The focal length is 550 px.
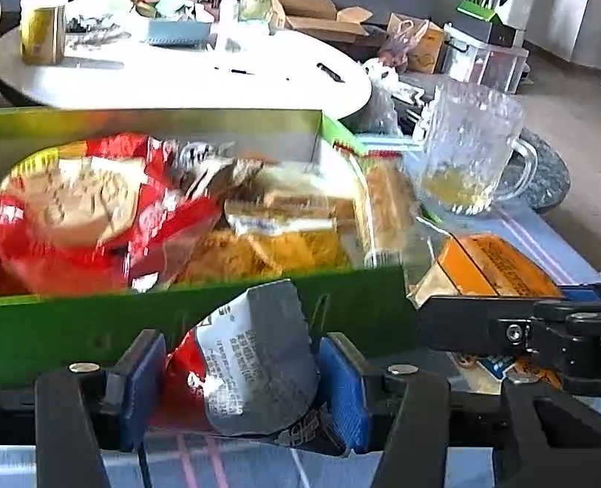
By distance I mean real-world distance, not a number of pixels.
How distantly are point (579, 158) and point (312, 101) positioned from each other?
2014 mm

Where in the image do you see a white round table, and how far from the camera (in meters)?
(180,76), 0.909 meters

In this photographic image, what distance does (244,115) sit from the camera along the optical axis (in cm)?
41.9

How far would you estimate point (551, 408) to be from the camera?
0.291ft

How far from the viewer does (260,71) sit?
1.003 m

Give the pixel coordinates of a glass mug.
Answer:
[468,150]

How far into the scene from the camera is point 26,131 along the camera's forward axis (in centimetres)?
35.2

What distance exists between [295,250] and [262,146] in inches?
6.78

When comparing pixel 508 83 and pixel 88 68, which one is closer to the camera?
pixel 88 68

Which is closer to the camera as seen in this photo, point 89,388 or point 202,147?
point 89,388

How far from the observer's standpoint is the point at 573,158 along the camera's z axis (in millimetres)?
2377

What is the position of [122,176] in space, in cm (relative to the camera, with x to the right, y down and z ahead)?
(-8.5, -3.2, 25.6)

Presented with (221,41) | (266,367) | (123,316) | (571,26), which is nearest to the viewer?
(266,367)

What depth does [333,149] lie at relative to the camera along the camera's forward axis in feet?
1.435

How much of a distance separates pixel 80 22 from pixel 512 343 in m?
1.078

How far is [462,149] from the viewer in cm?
45.0

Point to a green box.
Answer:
[165, 324]

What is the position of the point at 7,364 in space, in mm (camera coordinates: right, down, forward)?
(-129, 55, 218)

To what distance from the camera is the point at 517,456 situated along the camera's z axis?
74 mm

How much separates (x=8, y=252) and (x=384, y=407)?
0.583 ft
